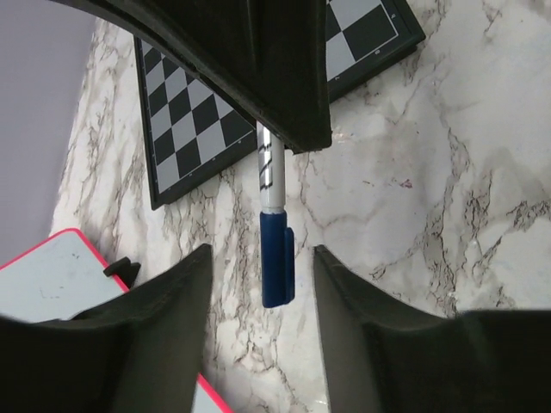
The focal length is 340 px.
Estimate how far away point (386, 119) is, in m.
0.266
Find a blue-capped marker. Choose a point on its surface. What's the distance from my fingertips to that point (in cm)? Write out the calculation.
Where the fingertips would meet: at (263, 253), depth ~ 14.9 cm
Blue-capped marker: at (276, 237), depth ~ 13.0 cm
Ahead = object depth - fingertip depth = 13.0 - 14.9 = -1.9 cm
Right of the fingertips ~ 0.6 cm
Down from the fingertips ~ -0.9 cm
Straight-line distance = sqrt(ahead**2 + right**2 + down**2) = sqrt((-1.9)**2 + 0.6**2 + (-0.9)**2) = 2.2 cm
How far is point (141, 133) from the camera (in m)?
0.468
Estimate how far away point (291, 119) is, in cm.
11.8
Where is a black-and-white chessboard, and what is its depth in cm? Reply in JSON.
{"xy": [195, 137], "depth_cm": 36.4}
